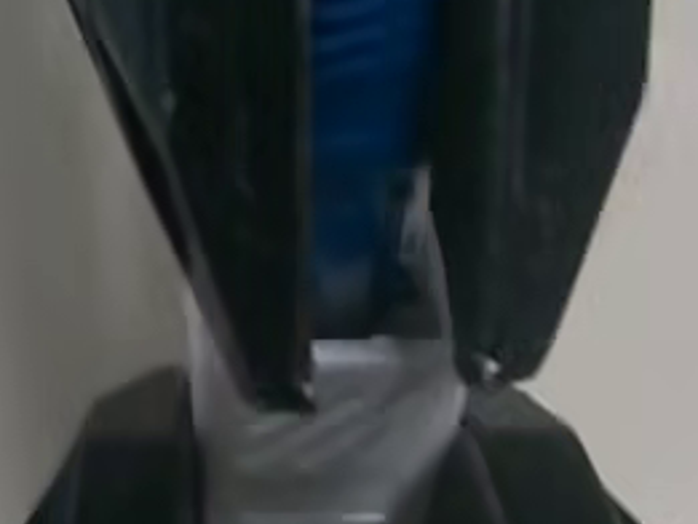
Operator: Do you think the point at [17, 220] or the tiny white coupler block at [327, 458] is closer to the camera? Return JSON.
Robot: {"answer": "tiny white coupler block at [327, 458]"}
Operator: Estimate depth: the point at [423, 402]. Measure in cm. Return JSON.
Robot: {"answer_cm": 7.7}
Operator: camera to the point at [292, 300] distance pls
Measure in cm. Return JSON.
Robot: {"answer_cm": 6.0}
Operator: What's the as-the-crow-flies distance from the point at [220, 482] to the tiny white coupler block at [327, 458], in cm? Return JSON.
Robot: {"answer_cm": 0.9}
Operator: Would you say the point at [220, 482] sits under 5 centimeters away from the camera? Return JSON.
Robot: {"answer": false}
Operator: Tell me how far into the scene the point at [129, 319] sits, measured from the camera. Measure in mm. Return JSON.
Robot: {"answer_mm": 116}
